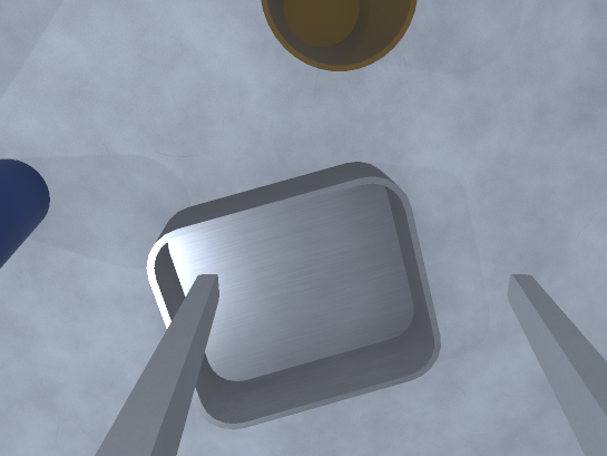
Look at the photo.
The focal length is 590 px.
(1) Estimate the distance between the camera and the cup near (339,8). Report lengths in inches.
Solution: 15.3
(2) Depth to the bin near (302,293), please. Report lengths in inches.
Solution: 17.4
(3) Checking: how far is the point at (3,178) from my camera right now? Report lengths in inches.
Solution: 13.8
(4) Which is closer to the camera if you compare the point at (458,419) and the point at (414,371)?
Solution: point at (414,371)
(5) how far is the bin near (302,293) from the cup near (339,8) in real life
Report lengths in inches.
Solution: 8.0
